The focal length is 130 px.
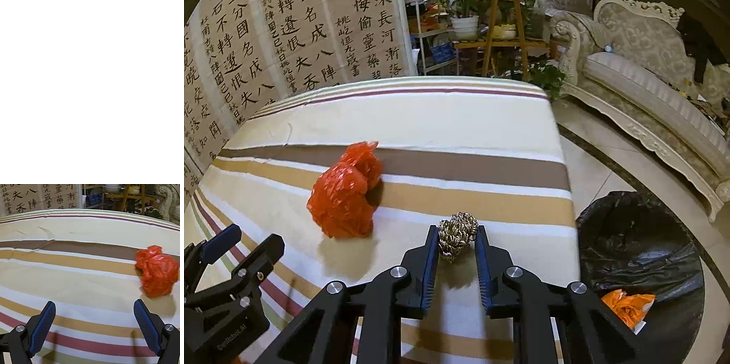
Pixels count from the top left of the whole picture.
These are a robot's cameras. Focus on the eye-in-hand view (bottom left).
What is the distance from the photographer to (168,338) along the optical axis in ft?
0.20

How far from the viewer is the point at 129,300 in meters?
0.14

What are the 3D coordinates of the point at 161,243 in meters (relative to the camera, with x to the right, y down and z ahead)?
(0.147, -0.062, 0.223)

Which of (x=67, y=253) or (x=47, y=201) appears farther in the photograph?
(x=47, y=201)

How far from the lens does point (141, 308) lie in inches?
3.76

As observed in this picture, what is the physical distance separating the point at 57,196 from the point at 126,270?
0.90 m

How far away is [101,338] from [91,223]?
0.24 m

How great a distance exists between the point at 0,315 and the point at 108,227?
0.856 feet

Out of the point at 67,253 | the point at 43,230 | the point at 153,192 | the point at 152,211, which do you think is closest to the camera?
the point at 67,253

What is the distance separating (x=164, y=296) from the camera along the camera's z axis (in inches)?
5.72

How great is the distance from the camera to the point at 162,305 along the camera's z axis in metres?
0.14

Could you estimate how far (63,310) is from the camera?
139 mm

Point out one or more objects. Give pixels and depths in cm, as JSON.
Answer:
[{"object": "crumpled red plastic bag", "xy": [157, 274], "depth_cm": 12.6}, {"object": "striped tablecloth", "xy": [52, 280], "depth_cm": 16.7}]

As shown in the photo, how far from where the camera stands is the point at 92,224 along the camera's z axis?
271 mm

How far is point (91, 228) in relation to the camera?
0.26m

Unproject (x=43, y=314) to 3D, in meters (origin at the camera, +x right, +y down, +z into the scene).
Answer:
(-0.037, 0.033, 0.092)

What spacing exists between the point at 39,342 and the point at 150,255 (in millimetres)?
157
